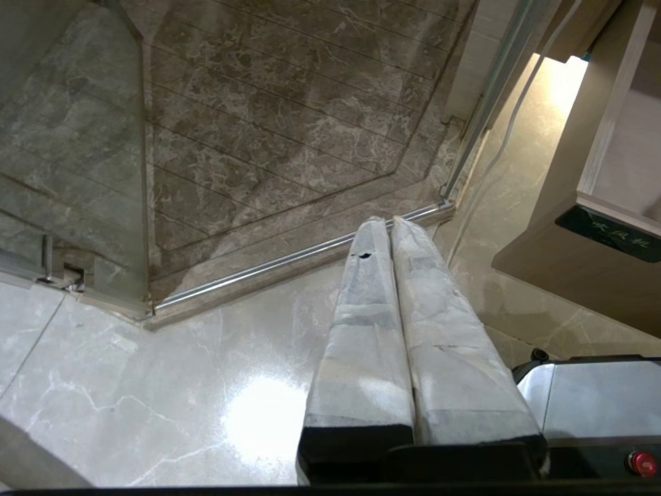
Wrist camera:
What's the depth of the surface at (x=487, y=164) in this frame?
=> 0.799 metres
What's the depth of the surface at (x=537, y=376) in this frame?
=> 0.467 metres
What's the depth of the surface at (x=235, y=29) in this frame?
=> 0.832 metres
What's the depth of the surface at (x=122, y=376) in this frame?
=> 0.657 metres
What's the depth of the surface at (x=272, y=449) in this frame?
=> 0.636 metres
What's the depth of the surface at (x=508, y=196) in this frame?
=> 0.780 metres
